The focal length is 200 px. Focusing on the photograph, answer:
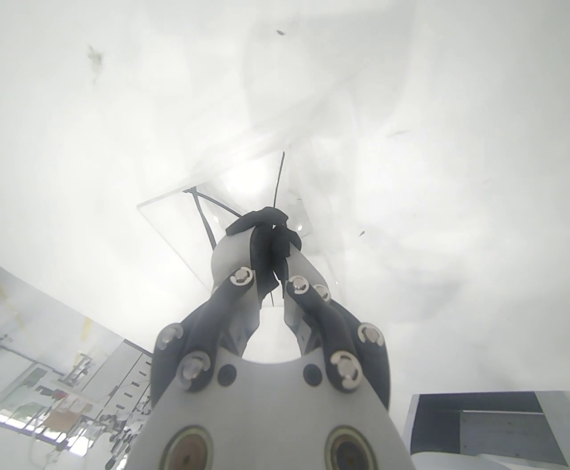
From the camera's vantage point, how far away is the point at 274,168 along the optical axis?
12.3 centimetres

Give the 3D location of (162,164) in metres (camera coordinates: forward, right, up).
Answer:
(0.145, -0.081, 0.050)

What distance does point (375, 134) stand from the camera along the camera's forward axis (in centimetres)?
9.9

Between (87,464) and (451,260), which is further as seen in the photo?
(87,464)

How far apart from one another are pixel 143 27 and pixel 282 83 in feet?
0.248

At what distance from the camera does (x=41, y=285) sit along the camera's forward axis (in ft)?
1.260

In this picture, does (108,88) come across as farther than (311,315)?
Yes

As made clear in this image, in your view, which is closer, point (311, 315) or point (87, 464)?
point (311, 315)

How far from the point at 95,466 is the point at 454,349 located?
11.997 feet

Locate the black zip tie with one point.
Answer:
[277,184]

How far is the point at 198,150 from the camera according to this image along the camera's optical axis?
13.0 centimetres

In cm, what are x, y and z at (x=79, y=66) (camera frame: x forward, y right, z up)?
(12.0, -11.7, 10.1)

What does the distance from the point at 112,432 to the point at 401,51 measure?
3.532 metres

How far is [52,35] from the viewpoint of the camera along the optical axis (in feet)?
0.372

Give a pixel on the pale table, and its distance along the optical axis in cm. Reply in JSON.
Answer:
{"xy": [134, 111], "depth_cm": 12.7}

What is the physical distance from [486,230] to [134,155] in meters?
0.231

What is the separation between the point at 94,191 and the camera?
18.4 centimetres

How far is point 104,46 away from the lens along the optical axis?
10.9cm

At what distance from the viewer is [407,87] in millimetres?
85
